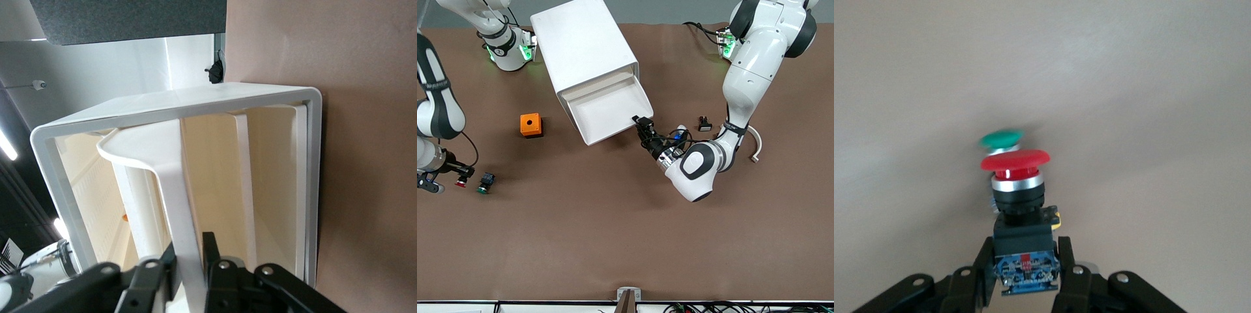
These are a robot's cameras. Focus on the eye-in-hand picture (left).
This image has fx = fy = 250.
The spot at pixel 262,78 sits 17.3in from the camera.
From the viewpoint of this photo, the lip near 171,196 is 5.0in away.
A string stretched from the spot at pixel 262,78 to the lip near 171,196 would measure 14.5in.
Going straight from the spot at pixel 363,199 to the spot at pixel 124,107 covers 10.6in.
